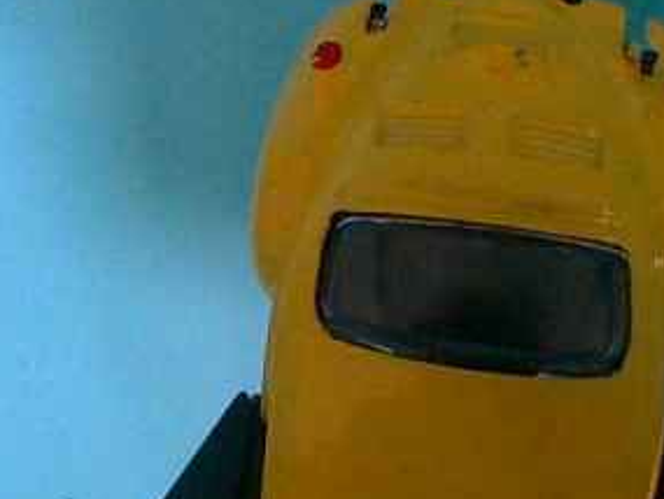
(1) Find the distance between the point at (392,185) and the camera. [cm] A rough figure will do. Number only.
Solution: 8
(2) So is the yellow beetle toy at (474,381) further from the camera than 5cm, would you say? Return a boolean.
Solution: True
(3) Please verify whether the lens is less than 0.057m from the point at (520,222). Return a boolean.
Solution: False
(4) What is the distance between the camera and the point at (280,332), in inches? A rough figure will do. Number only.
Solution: 3
